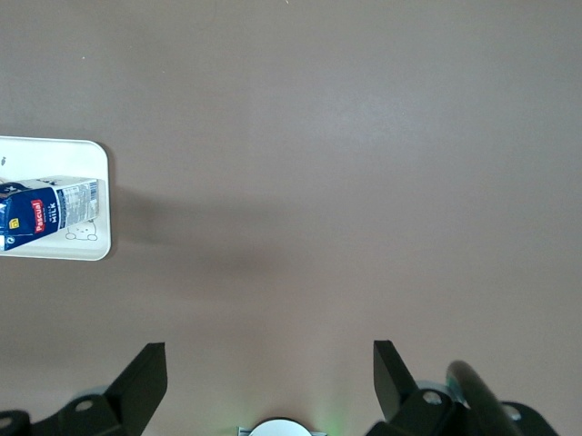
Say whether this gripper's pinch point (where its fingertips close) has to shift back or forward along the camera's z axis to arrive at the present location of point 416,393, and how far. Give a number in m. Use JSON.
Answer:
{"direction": "back", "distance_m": 0.058}

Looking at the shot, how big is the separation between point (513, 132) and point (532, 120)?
1.43 inches

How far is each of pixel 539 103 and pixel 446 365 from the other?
1.666 feet

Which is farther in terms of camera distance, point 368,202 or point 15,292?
point 15,292

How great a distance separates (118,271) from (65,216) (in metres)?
0.159

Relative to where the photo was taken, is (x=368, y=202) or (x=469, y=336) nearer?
(x=368, y=202)

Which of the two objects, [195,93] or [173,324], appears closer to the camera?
[195,93]

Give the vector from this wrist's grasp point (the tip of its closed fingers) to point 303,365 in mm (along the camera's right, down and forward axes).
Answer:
(31, 229, 527)

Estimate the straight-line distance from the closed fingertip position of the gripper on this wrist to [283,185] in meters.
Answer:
0.480

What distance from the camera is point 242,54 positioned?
0.590 m

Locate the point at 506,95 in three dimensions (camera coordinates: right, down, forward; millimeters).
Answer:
(363, -210, 592)

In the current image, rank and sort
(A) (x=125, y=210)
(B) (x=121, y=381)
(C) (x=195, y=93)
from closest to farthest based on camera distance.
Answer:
(B) (x=121, y=381), (C) (x=195, y=93), (A) (x=125, y=210)

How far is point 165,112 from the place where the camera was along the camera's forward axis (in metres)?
0.610

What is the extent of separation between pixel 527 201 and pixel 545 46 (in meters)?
0.258

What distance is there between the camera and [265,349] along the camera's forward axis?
0.686m

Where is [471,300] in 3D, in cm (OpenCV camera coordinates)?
(33.6, 15.2, 65.9)

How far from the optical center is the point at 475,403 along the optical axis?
0.836 ft

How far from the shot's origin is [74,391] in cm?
71.3

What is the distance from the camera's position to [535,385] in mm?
688

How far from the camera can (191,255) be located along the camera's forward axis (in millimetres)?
655

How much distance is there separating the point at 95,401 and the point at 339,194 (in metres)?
0.551

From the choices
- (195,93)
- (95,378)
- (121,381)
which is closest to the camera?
(121,381)

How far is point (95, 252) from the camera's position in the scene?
25.61 inches

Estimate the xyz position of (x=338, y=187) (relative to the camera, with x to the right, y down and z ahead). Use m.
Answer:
(0.081, -0.057, 0.627)

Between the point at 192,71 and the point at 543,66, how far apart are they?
59.0cm

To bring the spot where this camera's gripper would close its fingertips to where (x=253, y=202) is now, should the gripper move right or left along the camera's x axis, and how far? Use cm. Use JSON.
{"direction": "left", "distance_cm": 6.1}

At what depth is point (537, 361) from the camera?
2.227 ft
